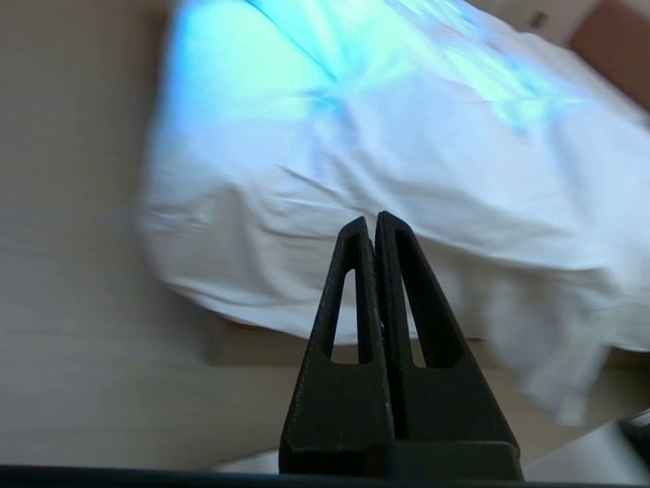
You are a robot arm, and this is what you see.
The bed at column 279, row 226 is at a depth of 65.0 centimetres.
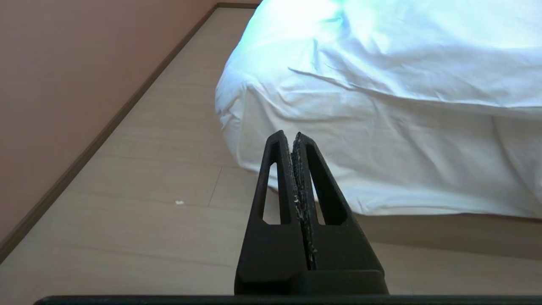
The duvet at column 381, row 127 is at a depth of 49.9 centimetres.
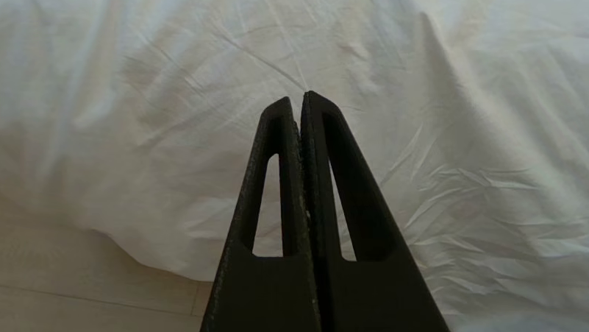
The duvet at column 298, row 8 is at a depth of 43.9 centimetres.
